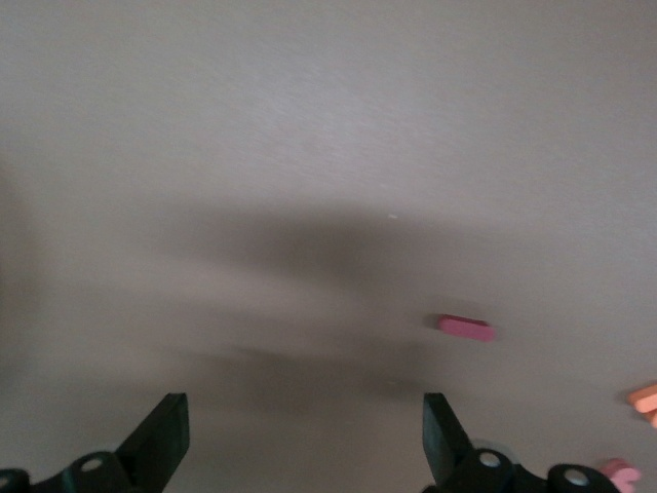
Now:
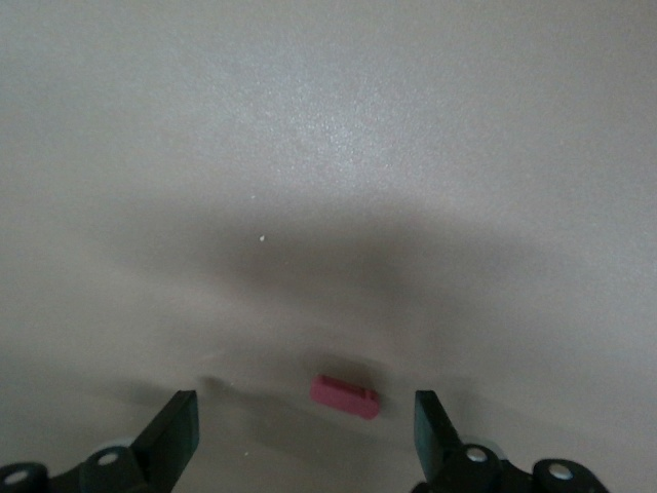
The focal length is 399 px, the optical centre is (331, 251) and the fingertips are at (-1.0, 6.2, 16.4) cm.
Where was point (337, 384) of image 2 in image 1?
[459, 320]
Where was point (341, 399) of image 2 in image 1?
[465, 329]
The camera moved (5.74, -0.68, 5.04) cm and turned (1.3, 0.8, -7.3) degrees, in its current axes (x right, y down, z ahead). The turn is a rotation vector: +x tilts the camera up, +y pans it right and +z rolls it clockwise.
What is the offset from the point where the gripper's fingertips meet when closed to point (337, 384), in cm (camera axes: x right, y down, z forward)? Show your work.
Match in image 1: (459, 320)
Lens distortion: small
Corrected for the turn = (459, 320) rotated by (-1.3, -0.8, 7.3) degrees = (443, 344)
Shift in x = 443 − 337 = 106 px
Pixels from centre = 443 − 331 = 112 px
Depth = (focal length × move right − pixels from centre × move ahead) ÷ shift = (399 × 5.74 − 112 × 5.04) ÷ 106 = (2290.26 − 564.48) ÷ 106 = 1725.78 ÷ 106 = 16.3 cm
Right of the camera = (x − centre x) × depth ÷ focal length = (337 − 331) × 16.3 ÷ 399 = 0.2 cm
Down from the camera = (y − centre y) × depth ÷ focal length = (384 − 251) × 16.3 ÷ 399 = 5.4 cm
From the fingertips = (right, down, depth) − fingertips = (0.2, 5.4, 16.3) − (-1.0, 6.2, 16.4) = (1.2, -0.8, -0.1) cm
If I closed now, would that point be between the fingertips? yes
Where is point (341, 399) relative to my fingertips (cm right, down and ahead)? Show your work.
Match in image 1: (465, 329)
Lens distortion: small
Corrected for the turn = (465, 329) rotated by (-1.3, -0.8, 7.3) degrees = (448, 354)
Shift in x = 448 − 341 = 107 px
Pixels from centre = 448 − 331 = 117 px
Depth = (focal length × move right − pixels from centre × move ahead) ÷ shift = (399 × 5.74 − 117 × 5.04) ÷ 107 = (2290.26 − 589.68) ÷ 107 = 1700.58 ÷ 107 = 15.9 cm
Right of the camera = (x − centre x) × depth ÷ focal length = (341 − 331) × 15.9 ÷ 399 = 0.4 cm
Down from the camera = (y − centre y) × depth ÷ focal length = (399 − 251) × 15.9 ÷ 399 = 5.9 cm
From the fingertips = (right, down, depth) − fingertips = (0.4, 5.9, 15.9) − (-1.0, 6.2, 16.4) = (1.4, -0.3, -0.5) cm
If I closed now, would that point be between the fingertips? yes
